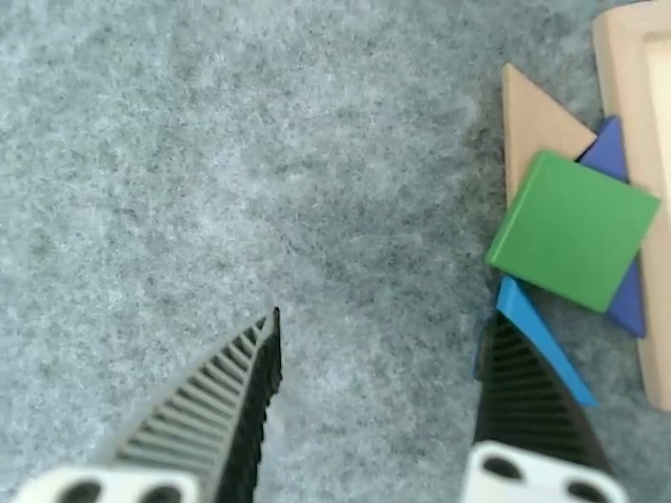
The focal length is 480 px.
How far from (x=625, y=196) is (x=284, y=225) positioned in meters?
0.097

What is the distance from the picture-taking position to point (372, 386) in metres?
0.154

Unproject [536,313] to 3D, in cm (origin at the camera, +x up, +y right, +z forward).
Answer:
(-1.9, 6.1, 13.7)

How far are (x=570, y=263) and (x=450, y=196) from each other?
3.9 centimetres

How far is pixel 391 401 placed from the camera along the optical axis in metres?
0.154

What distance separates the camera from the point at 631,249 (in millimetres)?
130

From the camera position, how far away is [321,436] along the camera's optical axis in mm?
157

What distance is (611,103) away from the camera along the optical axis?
5.41 inches

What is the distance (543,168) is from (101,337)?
0.486 feet

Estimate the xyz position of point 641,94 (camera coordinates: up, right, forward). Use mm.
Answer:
(43, 89, 135)

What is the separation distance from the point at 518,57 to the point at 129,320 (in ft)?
0.489

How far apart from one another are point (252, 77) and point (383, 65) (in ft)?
0.135

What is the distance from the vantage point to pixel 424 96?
14.7cm

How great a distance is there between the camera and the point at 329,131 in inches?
5.90

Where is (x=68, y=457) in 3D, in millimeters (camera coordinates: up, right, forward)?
(-74, -89, 167)

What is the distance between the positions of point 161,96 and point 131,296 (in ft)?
0.218

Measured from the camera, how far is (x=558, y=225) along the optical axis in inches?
5.17

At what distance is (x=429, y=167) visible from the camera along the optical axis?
148mm
